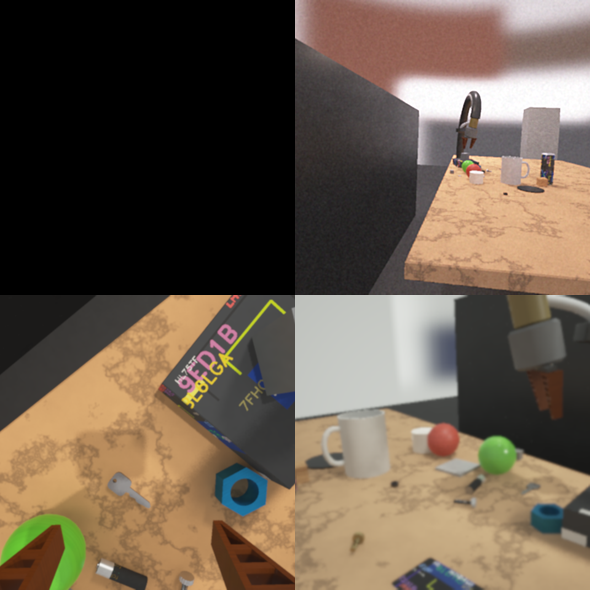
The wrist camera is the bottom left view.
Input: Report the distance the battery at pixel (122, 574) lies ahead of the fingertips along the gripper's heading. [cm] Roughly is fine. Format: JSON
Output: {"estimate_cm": 8}
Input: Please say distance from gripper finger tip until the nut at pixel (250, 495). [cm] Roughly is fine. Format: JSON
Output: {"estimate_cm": 15}
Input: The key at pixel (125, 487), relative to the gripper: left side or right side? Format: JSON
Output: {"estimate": "left"}
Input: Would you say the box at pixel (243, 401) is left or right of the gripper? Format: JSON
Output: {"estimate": "right"}
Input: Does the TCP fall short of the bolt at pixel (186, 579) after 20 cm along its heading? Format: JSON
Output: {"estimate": false}
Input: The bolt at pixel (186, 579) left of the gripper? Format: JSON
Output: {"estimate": false}
